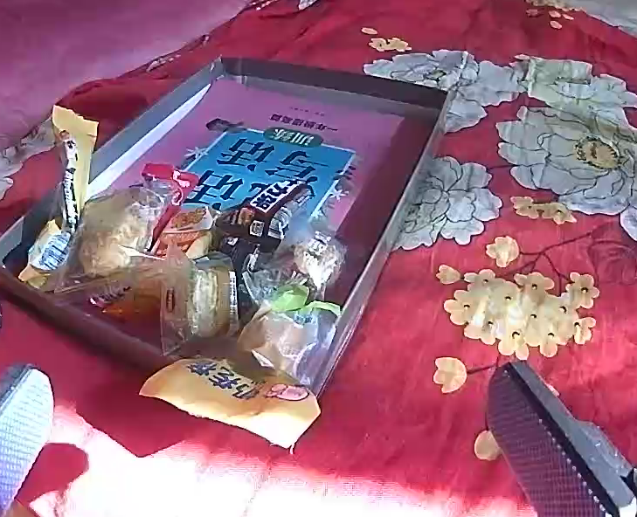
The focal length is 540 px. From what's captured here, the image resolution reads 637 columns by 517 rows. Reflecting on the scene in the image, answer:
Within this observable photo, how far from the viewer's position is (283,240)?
29.9 centimetres

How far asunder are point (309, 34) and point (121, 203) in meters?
0.378

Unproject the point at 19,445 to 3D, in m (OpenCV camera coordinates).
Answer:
(-0.059, 0.039, 0.091)

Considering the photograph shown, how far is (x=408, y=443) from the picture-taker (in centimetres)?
24.1

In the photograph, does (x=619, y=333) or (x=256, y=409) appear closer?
(x=256, y=409)

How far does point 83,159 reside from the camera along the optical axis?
29.8cm

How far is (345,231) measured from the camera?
1.128 ft

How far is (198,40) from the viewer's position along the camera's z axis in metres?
0.575

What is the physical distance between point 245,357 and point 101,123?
33.8 cm

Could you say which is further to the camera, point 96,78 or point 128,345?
point 96,78

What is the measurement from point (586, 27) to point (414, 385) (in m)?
0.576

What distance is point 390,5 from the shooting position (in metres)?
0.644

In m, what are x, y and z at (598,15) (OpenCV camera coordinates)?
(0.453, -0.370, 0.703)

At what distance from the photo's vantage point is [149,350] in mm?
250

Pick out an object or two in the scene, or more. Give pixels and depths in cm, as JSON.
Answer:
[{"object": "yellow packet", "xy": [231, 397], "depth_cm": 21.6}, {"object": "shallow grey tray", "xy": [404, 205], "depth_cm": 33.1}]

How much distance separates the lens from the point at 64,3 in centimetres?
50.2

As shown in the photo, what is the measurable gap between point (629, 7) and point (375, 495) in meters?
0.916

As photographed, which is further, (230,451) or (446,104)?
(446,104)
